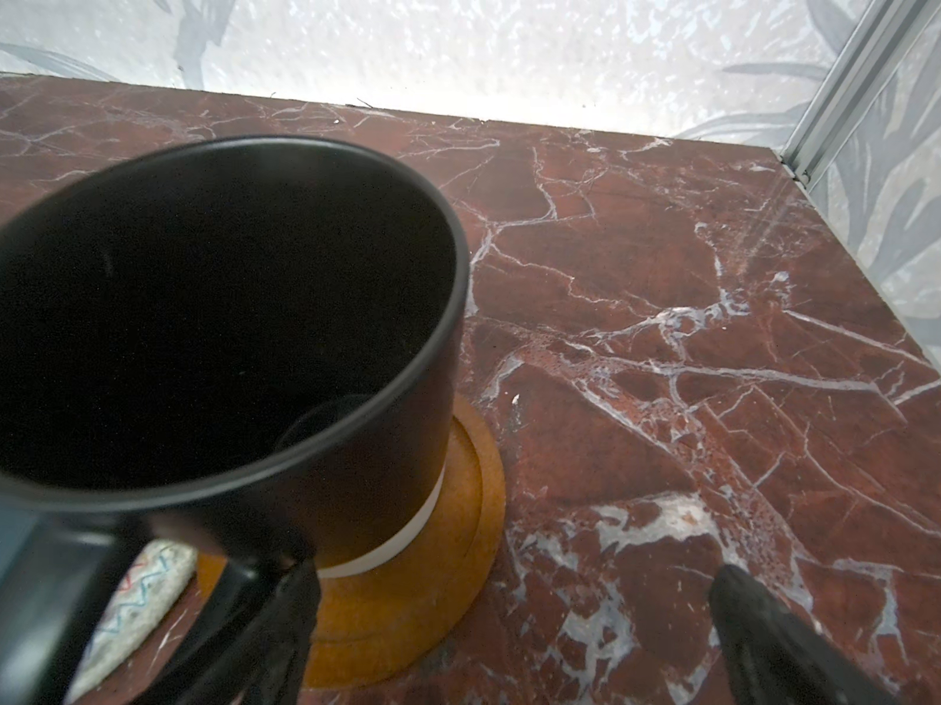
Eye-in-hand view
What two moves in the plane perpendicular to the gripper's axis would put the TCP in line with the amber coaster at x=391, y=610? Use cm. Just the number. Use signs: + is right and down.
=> (-3.7, 4.2)
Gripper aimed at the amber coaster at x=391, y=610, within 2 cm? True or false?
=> false
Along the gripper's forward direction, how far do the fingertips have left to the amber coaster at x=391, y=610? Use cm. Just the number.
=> 2.1
